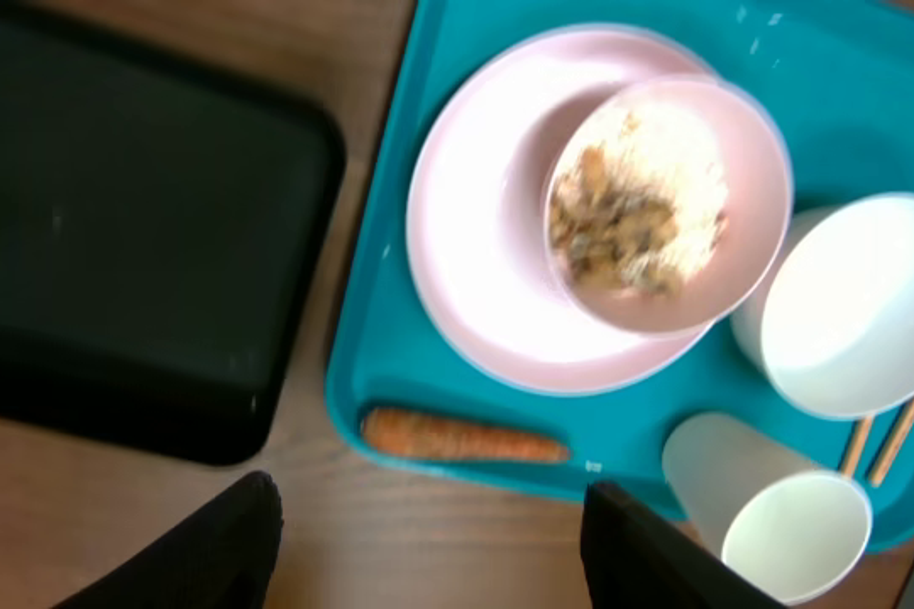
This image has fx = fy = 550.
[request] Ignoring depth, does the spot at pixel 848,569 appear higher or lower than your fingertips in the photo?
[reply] Lower
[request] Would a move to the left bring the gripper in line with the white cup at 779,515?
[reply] No
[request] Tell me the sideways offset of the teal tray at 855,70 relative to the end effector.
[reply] 9in right
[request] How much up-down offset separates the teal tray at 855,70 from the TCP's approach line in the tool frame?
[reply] 2in up
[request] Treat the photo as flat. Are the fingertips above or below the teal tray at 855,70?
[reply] Below
